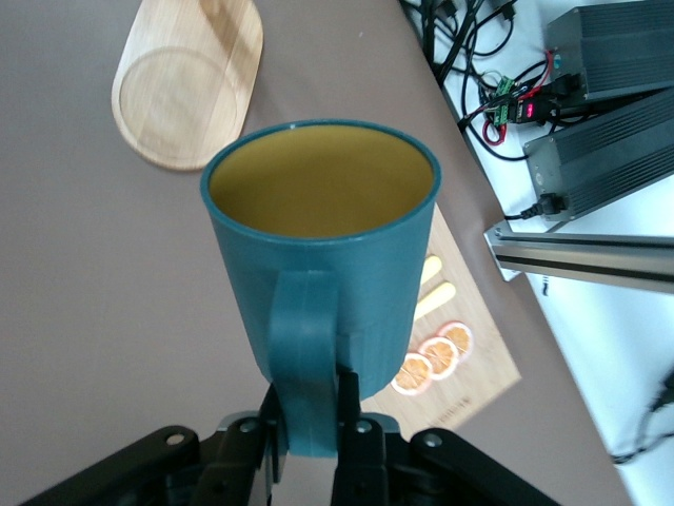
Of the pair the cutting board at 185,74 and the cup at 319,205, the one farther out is the cutting board.
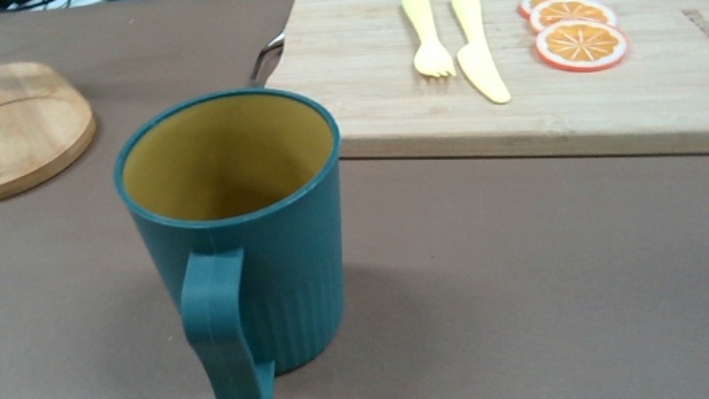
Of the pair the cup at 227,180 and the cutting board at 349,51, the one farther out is the cutting board.
